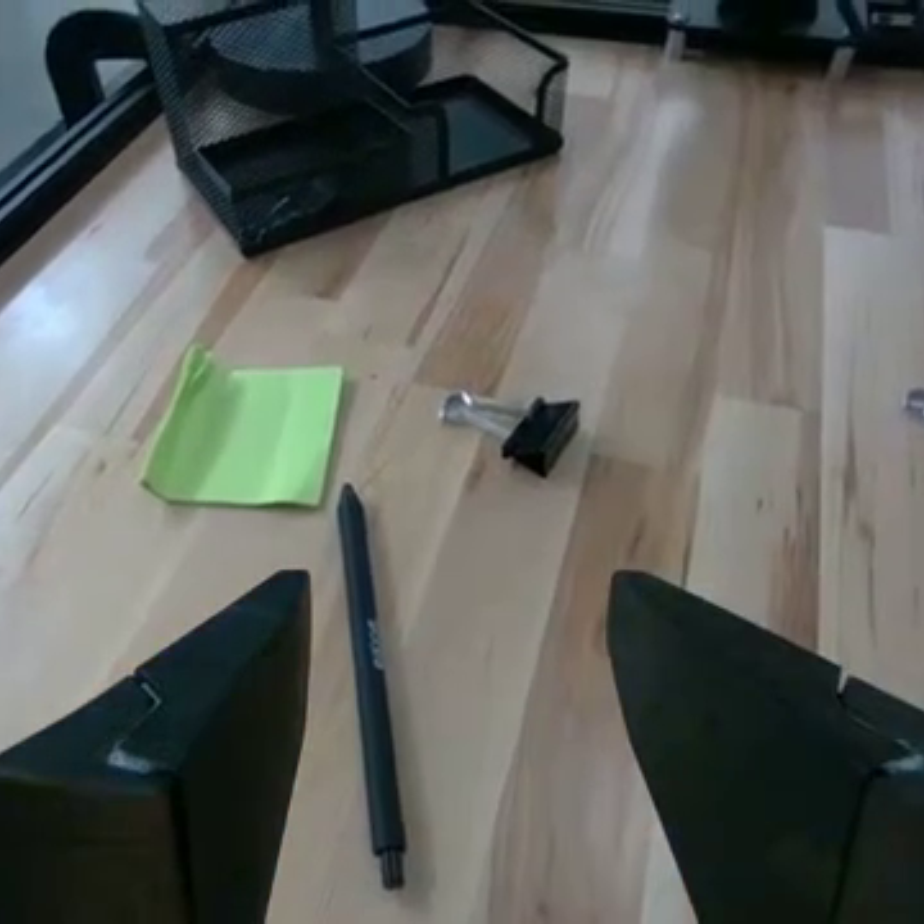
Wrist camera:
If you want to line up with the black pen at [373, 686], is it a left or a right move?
left
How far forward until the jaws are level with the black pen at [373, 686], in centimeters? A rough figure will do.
13 cm
